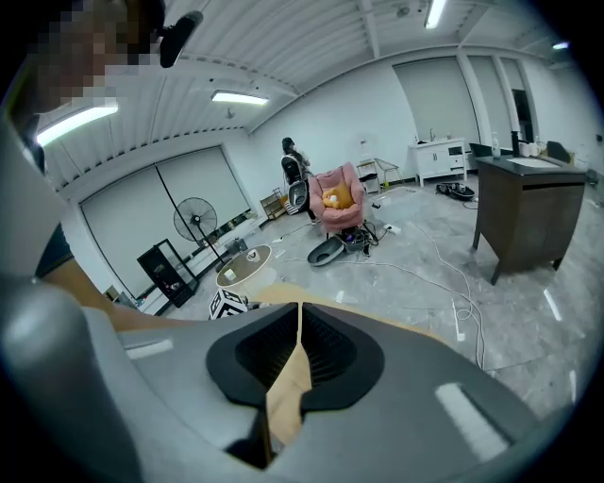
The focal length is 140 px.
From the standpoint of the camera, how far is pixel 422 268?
0.964 m

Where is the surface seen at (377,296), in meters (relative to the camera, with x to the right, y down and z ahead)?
(0.575, 0.440, 0.962)

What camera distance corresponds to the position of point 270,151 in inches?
150.38

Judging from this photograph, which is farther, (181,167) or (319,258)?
(181,167)

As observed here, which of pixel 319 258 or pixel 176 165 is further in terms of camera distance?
pixel 176 165

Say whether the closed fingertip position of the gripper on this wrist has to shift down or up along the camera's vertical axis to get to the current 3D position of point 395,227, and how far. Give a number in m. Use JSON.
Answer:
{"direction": "up", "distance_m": 0.180}

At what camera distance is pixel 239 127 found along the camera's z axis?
3450 millimetres

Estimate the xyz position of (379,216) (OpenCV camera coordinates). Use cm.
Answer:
(106.5, -30.0, 179.8)

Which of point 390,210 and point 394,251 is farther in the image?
point 390,210

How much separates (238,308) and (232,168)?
427.7 cm

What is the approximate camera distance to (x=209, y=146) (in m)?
2.904

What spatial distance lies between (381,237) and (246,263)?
1522 mm

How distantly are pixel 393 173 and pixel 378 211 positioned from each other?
1.779 meters

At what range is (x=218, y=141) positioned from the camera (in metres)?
3.064

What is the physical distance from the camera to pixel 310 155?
11.090 ft

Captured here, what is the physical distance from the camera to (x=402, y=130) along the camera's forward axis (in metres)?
2.165

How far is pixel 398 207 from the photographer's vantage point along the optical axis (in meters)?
1.585

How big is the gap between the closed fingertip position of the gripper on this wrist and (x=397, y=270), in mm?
1292

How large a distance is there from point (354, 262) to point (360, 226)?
424mm

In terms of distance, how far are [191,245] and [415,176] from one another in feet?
17.169

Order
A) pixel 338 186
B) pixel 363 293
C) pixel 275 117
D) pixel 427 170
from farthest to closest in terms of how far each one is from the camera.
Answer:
pixel 275 117 > pixel 427 170 > pixel 338 186 > pixel 363 293

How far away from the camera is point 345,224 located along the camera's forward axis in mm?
1567

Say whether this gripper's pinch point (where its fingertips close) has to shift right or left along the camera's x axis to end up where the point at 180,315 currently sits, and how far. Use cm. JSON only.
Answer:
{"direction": "left", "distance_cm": 192.5}

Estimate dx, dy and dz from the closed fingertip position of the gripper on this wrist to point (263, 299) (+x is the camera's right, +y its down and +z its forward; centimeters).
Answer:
(-20.5, 28.9, 64.5)

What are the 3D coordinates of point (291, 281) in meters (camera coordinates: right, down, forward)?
(-0.115, 0.473, 1.524)

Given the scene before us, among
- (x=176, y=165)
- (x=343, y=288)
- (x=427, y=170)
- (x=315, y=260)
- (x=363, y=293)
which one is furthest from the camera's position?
(x=176, y=165)

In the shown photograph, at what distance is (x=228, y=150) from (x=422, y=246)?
4602mm
